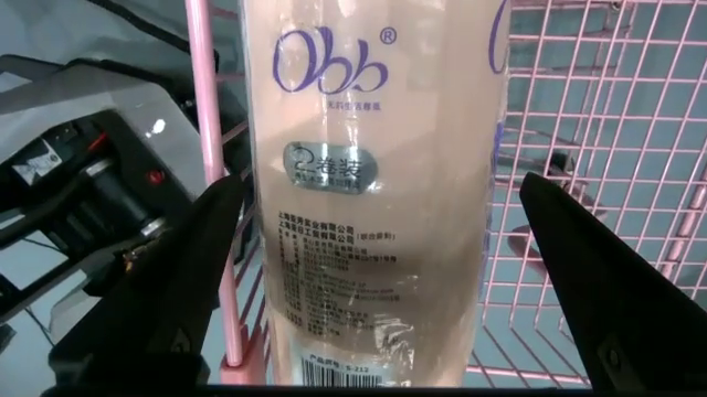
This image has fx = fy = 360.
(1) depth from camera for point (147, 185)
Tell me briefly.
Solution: Close to 665 mm.
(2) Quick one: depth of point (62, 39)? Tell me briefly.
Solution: Roughly 749 mm.
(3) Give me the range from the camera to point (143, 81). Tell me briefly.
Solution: Roughly 579 mm from the viewpoint.
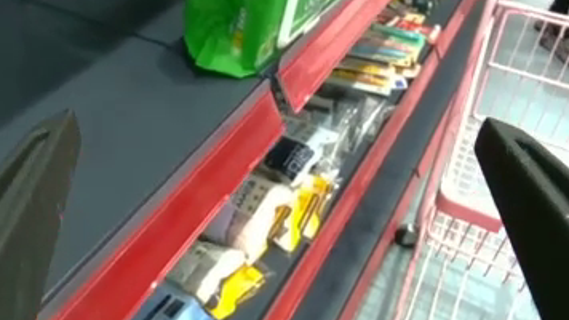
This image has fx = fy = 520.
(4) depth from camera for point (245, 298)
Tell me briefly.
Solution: Close to 754 mm.
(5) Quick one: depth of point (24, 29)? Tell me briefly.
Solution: Roughly 487 mm.
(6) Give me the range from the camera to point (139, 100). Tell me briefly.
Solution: Roughly 402 mm from the viewpoint.
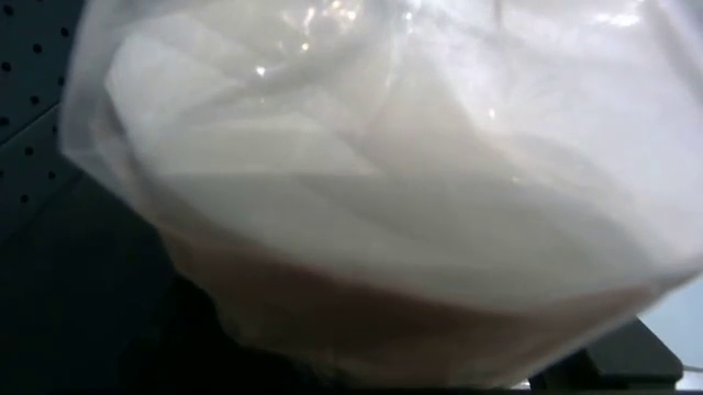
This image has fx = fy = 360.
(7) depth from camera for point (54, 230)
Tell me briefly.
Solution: Close to 244 mm.
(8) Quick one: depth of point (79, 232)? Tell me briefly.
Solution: Roughly 247 mm.
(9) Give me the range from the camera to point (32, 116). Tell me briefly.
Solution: Roughly 238 mm from the viewpoint.
